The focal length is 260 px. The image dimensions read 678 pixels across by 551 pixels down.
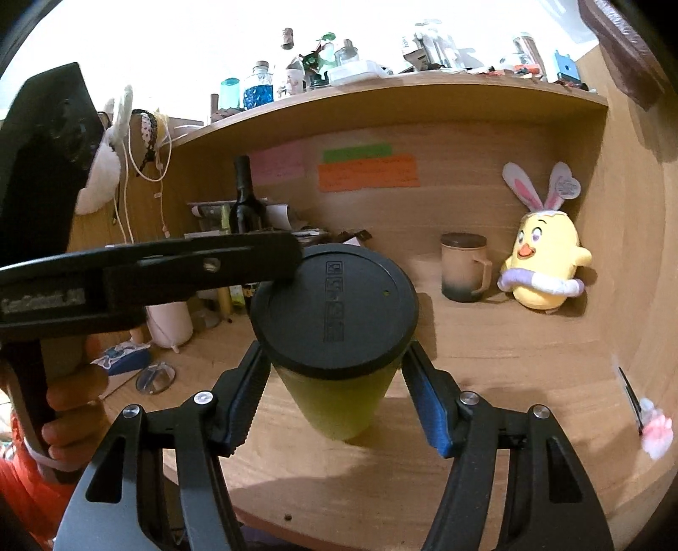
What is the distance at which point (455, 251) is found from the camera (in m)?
0.417

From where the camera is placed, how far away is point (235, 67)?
493mm

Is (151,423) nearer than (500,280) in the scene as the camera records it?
Yes

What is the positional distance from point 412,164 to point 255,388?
0.499 m

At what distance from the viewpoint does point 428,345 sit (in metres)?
0.339

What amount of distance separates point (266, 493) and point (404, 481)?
0.365 ft

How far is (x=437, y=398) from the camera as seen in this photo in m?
0.076

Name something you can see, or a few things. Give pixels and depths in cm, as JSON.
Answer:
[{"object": "green cup", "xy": [339, 394], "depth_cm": 8.9}]

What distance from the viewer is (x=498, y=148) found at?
0.394 metres

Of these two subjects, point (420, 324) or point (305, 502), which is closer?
point (305, 502)

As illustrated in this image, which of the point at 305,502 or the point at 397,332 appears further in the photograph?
the point at 305,502

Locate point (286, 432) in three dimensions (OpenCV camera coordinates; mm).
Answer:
(-47, 149, 223)

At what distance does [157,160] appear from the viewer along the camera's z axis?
38.0cm

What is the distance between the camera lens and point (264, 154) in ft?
1.807

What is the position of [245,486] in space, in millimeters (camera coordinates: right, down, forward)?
(-74, 172, 160)

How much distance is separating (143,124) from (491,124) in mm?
672

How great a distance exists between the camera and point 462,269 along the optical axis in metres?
0.420

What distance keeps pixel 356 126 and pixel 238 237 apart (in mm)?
470
